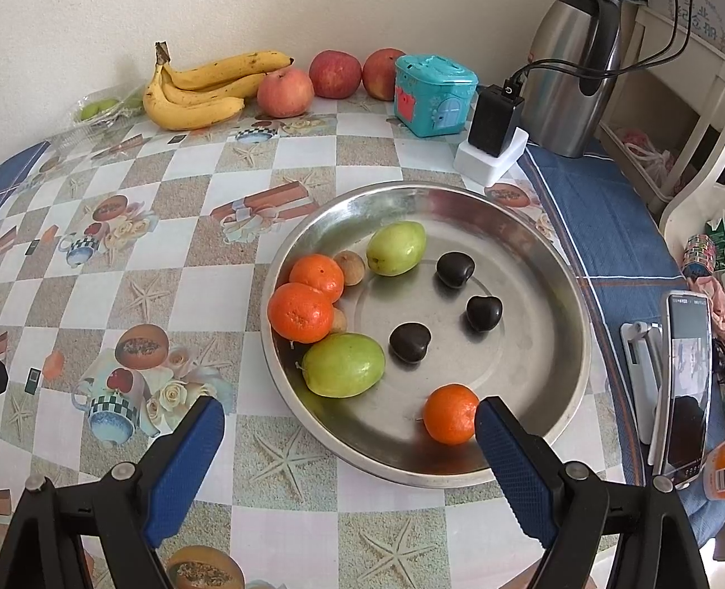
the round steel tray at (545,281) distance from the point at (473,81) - 9.2 inches
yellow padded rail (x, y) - not in this picture
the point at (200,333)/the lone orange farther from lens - the point at (200,333)
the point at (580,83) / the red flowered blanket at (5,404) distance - no red flowered blanket visible
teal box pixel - (433,93)
